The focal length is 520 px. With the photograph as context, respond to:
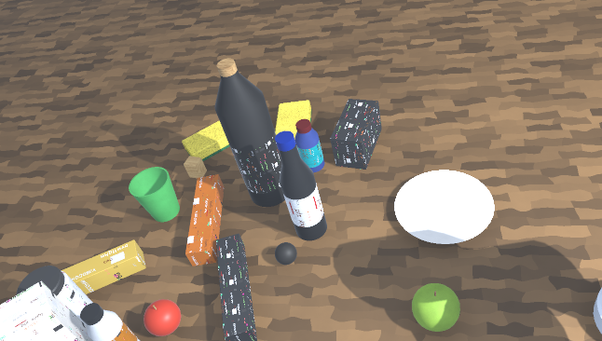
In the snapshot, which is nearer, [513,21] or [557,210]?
[557,210]

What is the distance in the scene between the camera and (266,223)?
1.006 meters

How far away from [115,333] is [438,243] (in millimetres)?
537

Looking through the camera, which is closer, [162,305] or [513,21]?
[162,305]

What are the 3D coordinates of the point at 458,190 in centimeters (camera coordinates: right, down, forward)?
(29.5, 3.8, 95.8)

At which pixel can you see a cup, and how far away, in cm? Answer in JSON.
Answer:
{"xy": [157, 201], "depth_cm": 101.3}

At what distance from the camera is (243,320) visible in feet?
2.686

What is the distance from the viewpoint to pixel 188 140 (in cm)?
118.9

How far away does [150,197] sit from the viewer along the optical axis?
0.997 m

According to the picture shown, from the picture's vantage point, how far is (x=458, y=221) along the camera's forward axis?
2.986 ft

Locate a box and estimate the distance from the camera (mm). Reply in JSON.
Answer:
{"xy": [48, 339], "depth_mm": 749}

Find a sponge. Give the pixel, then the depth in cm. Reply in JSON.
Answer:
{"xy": [207, 142], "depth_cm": 117.1}

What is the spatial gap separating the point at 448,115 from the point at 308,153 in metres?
0.327

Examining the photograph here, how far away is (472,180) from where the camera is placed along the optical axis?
95.3 centimetres

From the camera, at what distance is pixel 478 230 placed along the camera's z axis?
87.2 centimetres

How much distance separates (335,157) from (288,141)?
270 mm

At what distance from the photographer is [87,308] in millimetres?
780

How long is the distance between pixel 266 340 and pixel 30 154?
0.866 m

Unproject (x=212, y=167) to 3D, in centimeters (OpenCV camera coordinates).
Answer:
(-19.5, -0.7, 115.5)
